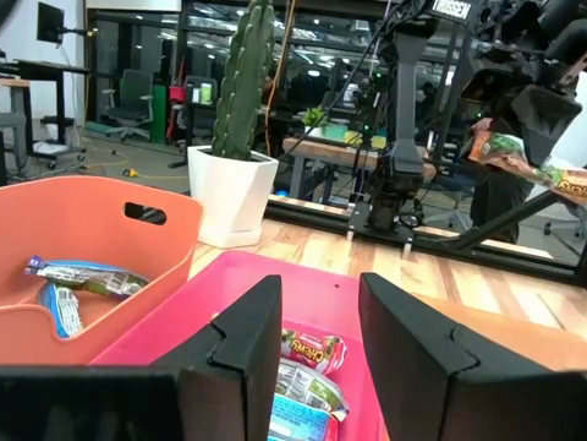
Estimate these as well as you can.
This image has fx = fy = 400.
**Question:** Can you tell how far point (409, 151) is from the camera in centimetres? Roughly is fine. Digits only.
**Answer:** 73

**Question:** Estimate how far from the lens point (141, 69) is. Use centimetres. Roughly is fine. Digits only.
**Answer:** 481

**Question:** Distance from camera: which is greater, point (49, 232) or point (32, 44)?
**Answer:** point (32, 44)

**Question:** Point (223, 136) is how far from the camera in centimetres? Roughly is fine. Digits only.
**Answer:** 63

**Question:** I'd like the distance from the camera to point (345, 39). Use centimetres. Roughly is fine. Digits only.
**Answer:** 407

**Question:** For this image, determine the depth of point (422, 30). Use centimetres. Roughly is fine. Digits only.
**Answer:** 69

